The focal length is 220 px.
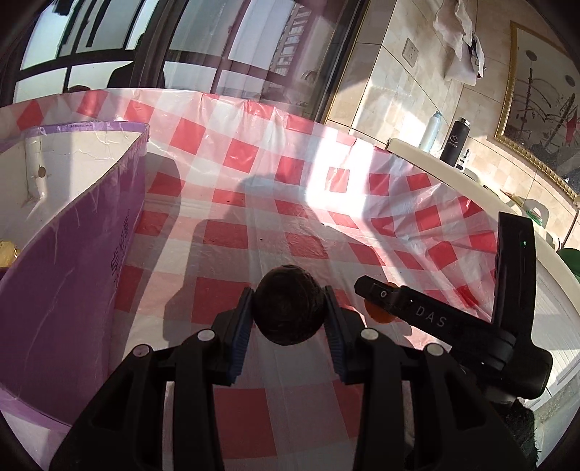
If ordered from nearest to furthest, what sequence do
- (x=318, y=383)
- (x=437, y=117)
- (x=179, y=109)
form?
(x=318, y=383) → (x=179, y=109) → (x=437, y=117)

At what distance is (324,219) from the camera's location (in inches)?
16.36

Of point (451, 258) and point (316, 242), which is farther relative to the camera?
point (451, 258)

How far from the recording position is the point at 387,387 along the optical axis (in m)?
0.051

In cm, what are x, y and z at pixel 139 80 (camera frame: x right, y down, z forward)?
(-30.5, -32.3, 29.2)

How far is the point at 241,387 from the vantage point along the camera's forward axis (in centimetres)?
13.2

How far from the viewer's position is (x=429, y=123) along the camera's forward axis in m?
0.609

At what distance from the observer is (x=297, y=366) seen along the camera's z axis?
0.161m

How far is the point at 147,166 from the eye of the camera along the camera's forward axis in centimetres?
31.7

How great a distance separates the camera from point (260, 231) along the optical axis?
0.311 m

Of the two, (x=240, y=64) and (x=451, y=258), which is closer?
(x=451, y=258)

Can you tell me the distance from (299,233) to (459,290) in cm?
34.8

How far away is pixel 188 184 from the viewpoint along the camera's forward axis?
0.360 m

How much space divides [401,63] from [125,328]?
0.893 metres

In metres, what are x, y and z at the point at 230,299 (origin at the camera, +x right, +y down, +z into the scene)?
(-0.055, 0.057, 0.198)

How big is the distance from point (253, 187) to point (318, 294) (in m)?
0.352

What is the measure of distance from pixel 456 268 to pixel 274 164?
16.87 inches
